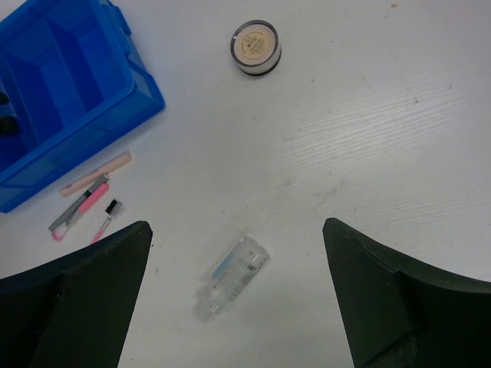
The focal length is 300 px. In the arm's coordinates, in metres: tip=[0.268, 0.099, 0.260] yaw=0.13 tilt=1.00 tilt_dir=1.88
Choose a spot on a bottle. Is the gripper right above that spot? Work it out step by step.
Bottle: at (242, 264)
Where the gripper would land: (295, 220)
Gap right in the picture ≈ -0.057 m
Gap up in the picture ≈ -0.050 m
Picture right, in the arm's axes = (cos(yaw), sin(yaw)) = (cos(0.13), sin(0.13)) = (0.992, 0.130)
Picture up, in the arm's axes = (-sin(yaw), cos(yaw)) = (-0.130, 0.992)
Move = gap right × picture right + gap up × picture up = -0.057 × (0.992, 0.130) + (-0.050) × (-0.130, 0.992) = (-0.050, -0.057) m
Target = tip + move = (0.268, 0.099) + (-0.050, -0.057) = (0.218, 0.042) m
Length of the move = √((-0.050)² + (-0.057)²) = 0.076 m
Lined up (within 0.02 m)? 0.076 ≥ 0.02, so no
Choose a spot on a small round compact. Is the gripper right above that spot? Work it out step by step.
Small round compact: at (255, 45)
Where the gripper would land: (295, 220)
Gap right in the picture ≈ -0.039 m
Gap up in the picture ≈ 0.217 m
Picture right, in the arm's axes = (cos(yaw), sin(yaw)) = (cos(0.13), sin(0.13)) = (0.992, 0.130)
Picture up, in the arm's axes = (-sin(yaw), cos(yaw)) = (-0.130, 0.992)
Move = gap right × picture right + gap up × picture up = -0.039 × (0.992, 0.130) + 0.217 × (-0.130, 0.992) = (-0.067, 0.210) m
Target = tip + move = (0.268, 0.099) + (-0.067, 0.210) = (0.201, 0.309) m
Length of the move = √((-0.067)² + 0.210²) = 0.220 m
Lined up (within 0.02 m)? 0.220 ≥ 0.02, so no
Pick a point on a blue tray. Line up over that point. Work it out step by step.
Blue tray: at (75, 80)
Where the gripper would land: (295, 220)
Gap right in the picture ≈ -0.292 m
Gap up in the picture ≈ 0.197 m
Picture right, in the arm's axes = (cos(yaw), sin(yaw)) = (cos(0.13), sin(0.13)) = (0.992, 0.130)
Picture up, in the arm's axes = (-sin(yaw), cos(yaw)) = (-0.130, 0.992)
Move = gap right × picture right + gap up × picture up = -0.292 × (0.992, 0.130) + 0.197 × (-0.130, 0.992) = (-0.315, 0.157) m
Target = tip + move = (0.268, 0.099) + (-0.315, 0.157) = (-0.047, 0.256) m
Length of the move = √((-0.315)² + 0.157²) = 0.352 m
Lined up before moving (within 0.02 m)? 0.352 ≥ 0.02, so no
